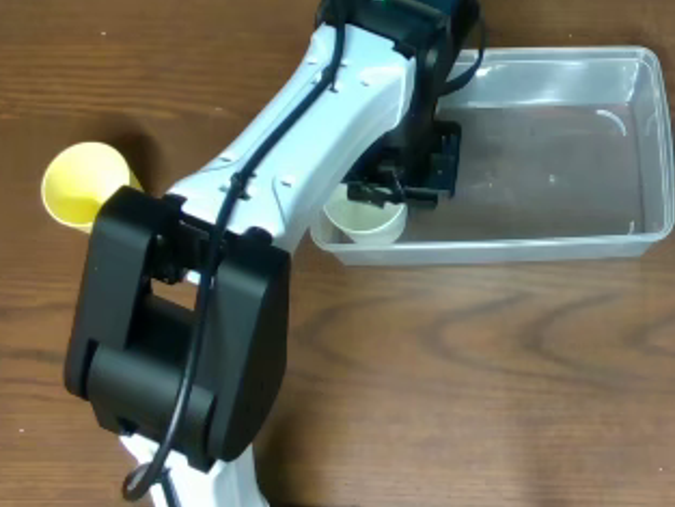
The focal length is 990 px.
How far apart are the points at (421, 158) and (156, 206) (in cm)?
30.1
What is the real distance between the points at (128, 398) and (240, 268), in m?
0.10
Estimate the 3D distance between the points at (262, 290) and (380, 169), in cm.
30.4
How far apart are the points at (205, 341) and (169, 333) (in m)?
0.04
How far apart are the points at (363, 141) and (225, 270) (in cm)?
15.3
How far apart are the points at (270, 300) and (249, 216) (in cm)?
4.5
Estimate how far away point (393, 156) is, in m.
0.73
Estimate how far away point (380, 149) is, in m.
0.73
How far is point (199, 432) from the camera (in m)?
0.48
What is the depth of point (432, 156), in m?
0.78
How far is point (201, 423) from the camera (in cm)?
47.9
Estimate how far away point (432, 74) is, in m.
0.62
